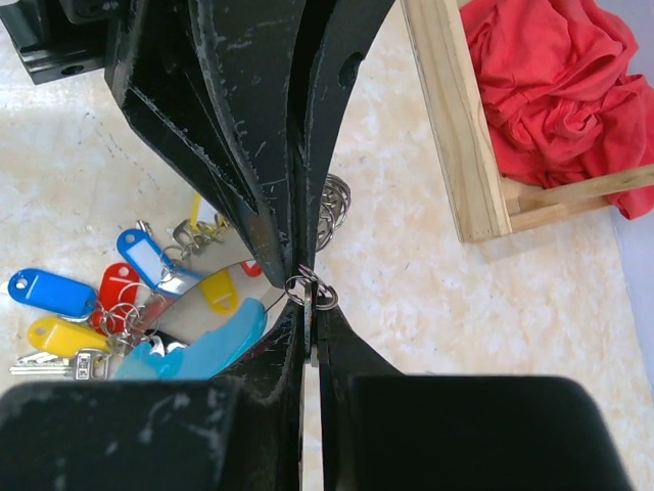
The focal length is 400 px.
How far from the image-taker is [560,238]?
47.4 centimetres

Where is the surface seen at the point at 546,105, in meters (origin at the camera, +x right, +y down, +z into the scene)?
(0.213, -0.139, 0.384)

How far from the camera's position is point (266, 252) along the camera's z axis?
0.435 ft

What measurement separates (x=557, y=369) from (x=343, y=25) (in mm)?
485

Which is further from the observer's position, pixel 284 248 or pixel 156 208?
pixel 156 208

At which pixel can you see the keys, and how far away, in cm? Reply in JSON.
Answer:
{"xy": [142, 257], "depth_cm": 27.2}

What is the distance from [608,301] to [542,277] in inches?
5.07

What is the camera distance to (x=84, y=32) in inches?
4.19

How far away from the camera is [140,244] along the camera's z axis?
27.2 centimetres

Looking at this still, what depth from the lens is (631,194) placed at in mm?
408

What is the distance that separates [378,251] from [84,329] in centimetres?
23.4

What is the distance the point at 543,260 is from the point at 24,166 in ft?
1.610

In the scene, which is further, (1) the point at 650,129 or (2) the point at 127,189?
(1) the point at 650,129

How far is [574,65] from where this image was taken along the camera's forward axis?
36.5 cm

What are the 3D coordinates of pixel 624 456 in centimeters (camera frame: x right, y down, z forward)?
(36.4, 25.4, 48.5)

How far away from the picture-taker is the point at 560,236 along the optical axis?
474mm

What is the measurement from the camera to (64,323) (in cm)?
24.8

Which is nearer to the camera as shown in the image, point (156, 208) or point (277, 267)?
point (277, 267)
